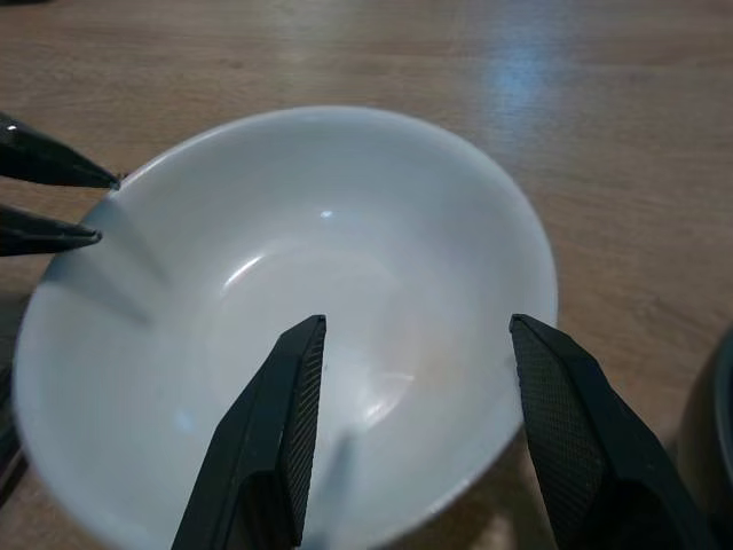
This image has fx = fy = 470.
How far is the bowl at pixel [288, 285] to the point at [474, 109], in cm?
14.9 cm.
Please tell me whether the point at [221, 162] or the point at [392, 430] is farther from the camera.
The point at [221, 162].
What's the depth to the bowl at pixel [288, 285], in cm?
18.6 cm.
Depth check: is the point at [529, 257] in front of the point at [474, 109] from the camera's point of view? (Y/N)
Y.
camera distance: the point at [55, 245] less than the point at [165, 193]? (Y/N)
Y.
